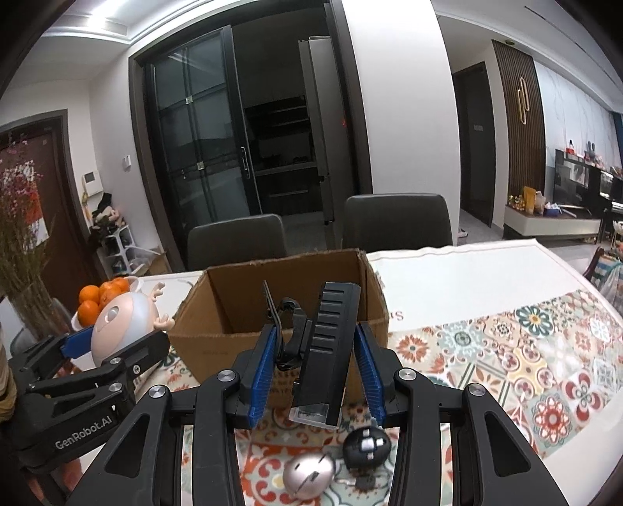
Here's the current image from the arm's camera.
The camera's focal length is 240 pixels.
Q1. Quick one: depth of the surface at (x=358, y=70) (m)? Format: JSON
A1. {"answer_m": 0.969}

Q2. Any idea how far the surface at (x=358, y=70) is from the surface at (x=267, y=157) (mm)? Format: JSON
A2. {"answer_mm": 2289}

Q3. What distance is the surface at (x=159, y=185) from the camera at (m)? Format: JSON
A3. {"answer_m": 1.447}

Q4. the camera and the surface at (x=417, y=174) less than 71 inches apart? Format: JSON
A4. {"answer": true}

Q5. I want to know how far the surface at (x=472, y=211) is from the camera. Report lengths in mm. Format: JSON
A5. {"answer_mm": 2842}

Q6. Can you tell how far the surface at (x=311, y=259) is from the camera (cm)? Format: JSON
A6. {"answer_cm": 32.4}

